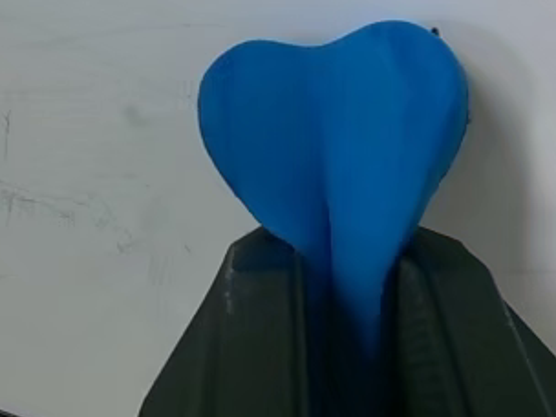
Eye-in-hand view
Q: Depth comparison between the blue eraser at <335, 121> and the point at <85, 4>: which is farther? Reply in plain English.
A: The point at <85, 4> is farther.
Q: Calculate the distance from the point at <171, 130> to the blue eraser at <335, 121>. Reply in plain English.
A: Looks like 0.04 m.
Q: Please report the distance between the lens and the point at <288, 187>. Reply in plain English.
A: Approximately 0.09 m.
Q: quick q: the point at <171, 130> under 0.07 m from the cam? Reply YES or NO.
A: NO
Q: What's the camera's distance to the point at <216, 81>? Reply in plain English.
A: That's 0.09 m.
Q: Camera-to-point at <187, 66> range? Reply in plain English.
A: Approximately 0.11 m.
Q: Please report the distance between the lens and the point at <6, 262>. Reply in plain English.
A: Estimated at 0.15 m.
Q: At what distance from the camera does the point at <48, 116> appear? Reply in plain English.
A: It's about 0.13 m away.
